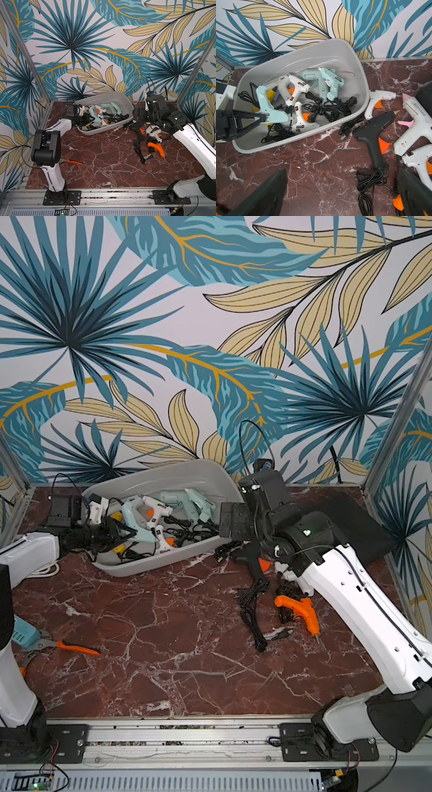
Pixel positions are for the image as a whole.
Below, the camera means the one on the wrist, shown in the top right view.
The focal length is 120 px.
**Question:** depth of the spot at [271, 7]
**Answer:** 43.5 centimeters.

**Question:** depth of the storage box at [302, 54]
**Answer:** 51.6 centimeters.

**Question:** depth of the pink trigger at [407, 123]
**Answer:** 34.7 centimeters.

**Question:** depth of the mint-green hot melt glue gun at [270, 110]
**Answer:** 40.7 centimeters.

**Question:** depth of the spot at [385, 31]
**Answer:** 40.9 centimeters.

**Question:** depth of the spot at [402, 50]
**Answer:** 45.5 centimeters.

**Question:** I need to know: is the spot at [254, 201] nearer the camera than the spot at [228, 25] is? Write 1 for yes and 0 for no.
**Answer:** 1

